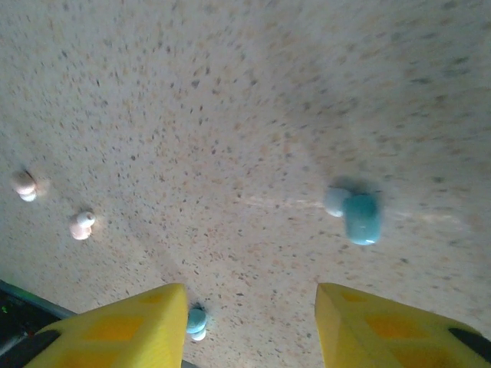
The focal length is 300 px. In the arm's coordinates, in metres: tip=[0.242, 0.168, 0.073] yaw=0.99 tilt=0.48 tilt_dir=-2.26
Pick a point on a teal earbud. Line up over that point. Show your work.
Teal earbud: pixel (360, 218)
Where the gripper would land: (310, 212)
Offset right in the image ≈ 0.024 m
Offset up in the image ≈ 0.009 m
Image right, in the arm's axes = (cos(yaw), sin(yaw)) = (cos(0.99), sin(0.99)) = (0.549, 0.836)
Image up, in the arm's axes = (-sin(yaw), cos(yaw)) = (-0.836, 0.549)
Move = offset right × image right + offset up × image up = 0.024 × (0.549, 0.836) + 0.009 × (-0.836, 0.549) = (0.006, 0.025) m
Goal = tip + move = (0.242, 0.168) + (0.006, 0.025) = (0.248, 0.193) m
Length of the move = √(0.006² + 0.025²) = 0.026 m
Lined up before moving (within 0.02 m)? 0.026 ≥ 0.02, so no
